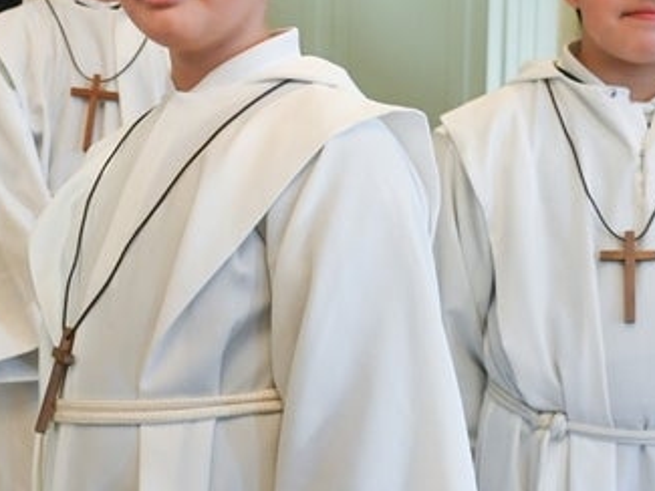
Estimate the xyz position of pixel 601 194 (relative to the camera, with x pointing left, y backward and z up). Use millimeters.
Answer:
(-354, -1608, 67)

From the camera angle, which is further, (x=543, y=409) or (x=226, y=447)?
(x=543, y=409)

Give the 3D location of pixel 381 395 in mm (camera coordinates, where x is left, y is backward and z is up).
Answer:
(-43, -971, -122)

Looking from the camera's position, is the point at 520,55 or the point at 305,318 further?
the point at 520,55

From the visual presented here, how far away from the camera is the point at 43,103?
187 cm

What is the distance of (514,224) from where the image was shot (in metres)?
1.59

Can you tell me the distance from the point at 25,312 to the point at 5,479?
274 millimetres

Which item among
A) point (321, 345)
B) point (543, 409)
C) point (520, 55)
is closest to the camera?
point (321, 345)

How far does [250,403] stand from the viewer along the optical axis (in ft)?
3.35

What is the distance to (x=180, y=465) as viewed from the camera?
39.7 inches

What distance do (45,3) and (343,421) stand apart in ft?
3.96

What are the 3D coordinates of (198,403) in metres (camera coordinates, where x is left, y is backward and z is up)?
(0.11, -1.02, -0.14)

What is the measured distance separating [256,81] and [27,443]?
923mm

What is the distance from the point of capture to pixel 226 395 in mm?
1024

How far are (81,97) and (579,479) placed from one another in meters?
0.96

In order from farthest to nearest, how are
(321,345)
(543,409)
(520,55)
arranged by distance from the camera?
(520,55)
(543,409)
(321,345)

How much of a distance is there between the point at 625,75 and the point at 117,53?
0.79 m

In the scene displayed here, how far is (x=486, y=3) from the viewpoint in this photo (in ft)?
11.7

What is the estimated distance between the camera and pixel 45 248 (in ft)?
3.92

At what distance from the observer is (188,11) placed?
106cm

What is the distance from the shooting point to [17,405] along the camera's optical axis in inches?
70.5

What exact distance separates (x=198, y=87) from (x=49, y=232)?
0.23m

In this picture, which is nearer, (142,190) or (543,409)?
(142,190)
